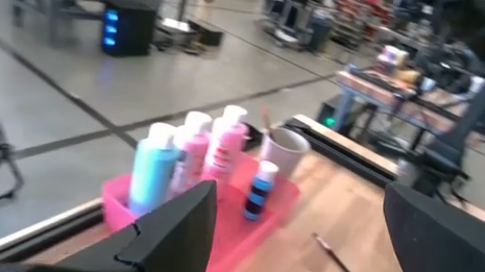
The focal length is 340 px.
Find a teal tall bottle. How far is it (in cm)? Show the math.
Location: (151, 171)
Opposite edges: (134, 164), (172, 175)
Apparent span = sqrt((172 - 134)^2 + (175 - 164)^2) = 40 px
Actual span: about 4.6 cm
Distance = focal length * actual span / apparent span = 340 * 4.6 / 40 = 39.1 cm
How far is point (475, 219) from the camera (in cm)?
7.8
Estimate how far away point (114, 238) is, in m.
0.07
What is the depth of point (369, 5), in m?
5.13
